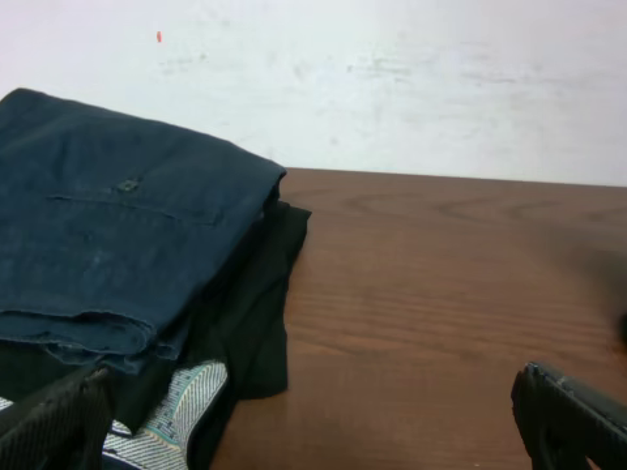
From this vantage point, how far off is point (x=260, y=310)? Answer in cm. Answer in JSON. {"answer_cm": 30.9}
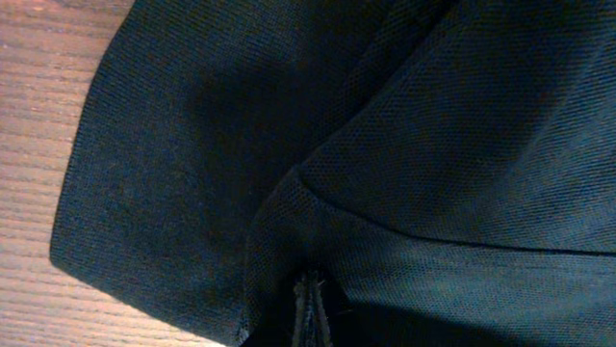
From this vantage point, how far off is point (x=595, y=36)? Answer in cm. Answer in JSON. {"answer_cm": 7.8}
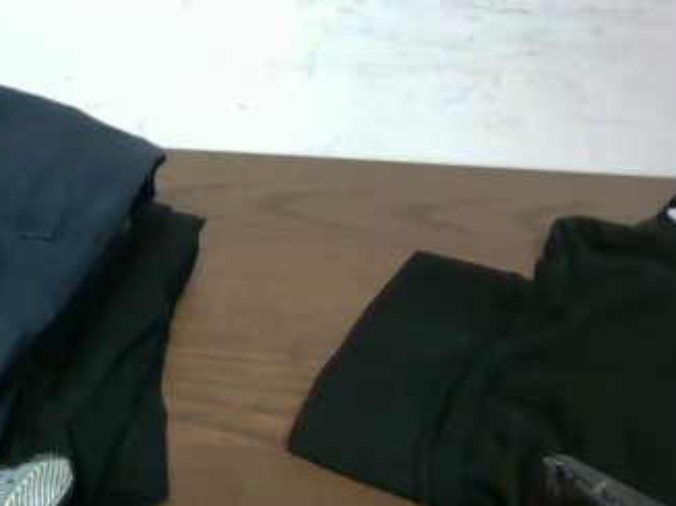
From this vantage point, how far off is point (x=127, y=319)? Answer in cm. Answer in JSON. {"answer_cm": 30.9}
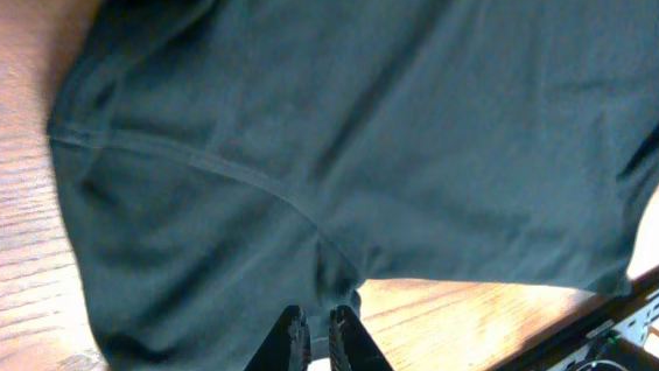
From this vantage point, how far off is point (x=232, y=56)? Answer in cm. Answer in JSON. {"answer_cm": 18.5}
